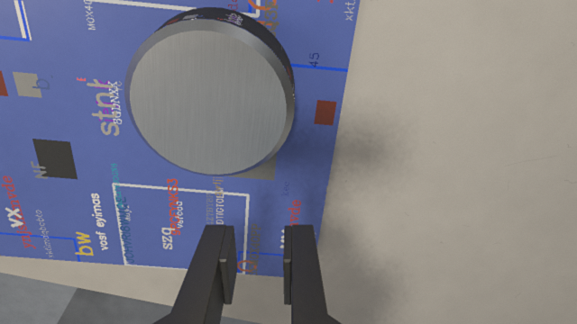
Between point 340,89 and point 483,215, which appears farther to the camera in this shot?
point 483,215

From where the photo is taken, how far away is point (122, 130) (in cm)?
25.3

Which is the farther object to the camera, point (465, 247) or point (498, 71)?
point (465, 247)

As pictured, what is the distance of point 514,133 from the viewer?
10.00 inches

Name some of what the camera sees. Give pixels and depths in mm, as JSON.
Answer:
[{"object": "can", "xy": [211, 92], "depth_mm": 202}]

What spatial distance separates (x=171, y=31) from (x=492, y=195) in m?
0.22

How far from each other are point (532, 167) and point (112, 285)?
314 mm

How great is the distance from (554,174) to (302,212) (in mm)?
164

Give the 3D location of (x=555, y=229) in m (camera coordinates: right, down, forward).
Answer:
(0.187, 0.047, 0.293)

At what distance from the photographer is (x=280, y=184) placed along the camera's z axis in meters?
0.27

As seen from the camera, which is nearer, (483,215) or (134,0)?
(134,0)

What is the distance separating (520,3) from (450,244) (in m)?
0.17

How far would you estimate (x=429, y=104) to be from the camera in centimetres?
24.5

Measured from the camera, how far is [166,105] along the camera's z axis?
206 millimetres

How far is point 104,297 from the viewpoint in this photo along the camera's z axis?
67.8 cm

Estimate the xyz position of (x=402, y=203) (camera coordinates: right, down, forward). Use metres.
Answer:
(0.077, 0.028, 0.283)

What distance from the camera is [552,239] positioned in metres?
0.30

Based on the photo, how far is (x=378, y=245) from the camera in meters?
0.30
